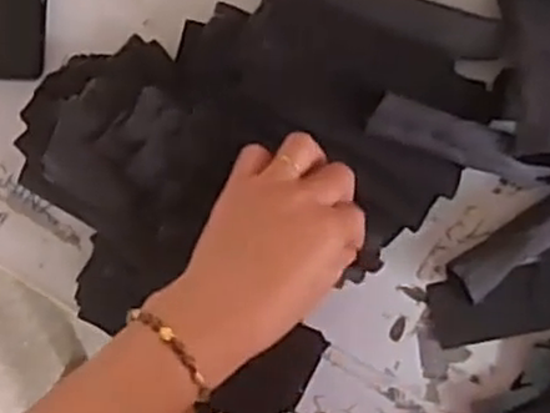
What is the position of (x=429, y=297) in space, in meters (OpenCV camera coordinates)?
(0.104, 0.062, 0.595)

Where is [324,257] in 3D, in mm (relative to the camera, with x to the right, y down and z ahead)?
(26, 28, 469)

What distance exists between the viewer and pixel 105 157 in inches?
19.81

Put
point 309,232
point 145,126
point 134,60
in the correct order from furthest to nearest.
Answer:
1. point 134,60
2. point 145,126
3. point 309,232

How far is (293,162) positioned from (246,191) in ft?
0.102

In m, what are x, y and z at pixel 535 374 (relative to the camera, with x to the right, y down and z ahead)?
(0.171, 0.112, 0.586)

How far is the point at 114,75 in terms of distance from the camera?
54.7 cm

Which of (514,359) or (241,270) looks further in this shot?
(514,359)

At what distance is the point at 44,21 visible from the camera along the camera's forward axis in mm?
587

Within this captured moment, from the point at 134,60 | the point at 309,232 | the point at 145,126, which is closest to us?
the point at 309,232

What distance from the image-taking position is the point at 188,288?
0.466 metres

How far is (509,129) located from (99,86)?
25.4 cm

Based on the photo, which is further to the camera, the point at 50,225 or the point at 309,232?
the point at 50,225

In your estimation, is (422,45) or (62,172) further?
(422,45)

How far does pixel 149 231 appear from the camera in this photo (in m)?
0.493

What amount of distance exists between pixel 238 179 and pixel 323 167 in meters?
0.051

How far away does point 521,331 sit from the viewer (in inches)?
23.33

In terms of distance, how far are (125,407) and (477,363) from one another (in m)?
0.281

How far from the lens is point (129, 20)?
1.943 feet

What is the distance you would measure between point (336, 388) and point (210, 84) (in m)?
0.226

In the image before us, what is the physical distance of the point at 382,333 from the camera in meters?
0.598

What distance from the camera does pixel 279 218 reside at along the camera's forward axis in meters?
0.470

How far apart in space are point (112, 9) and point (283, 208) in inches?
8.52
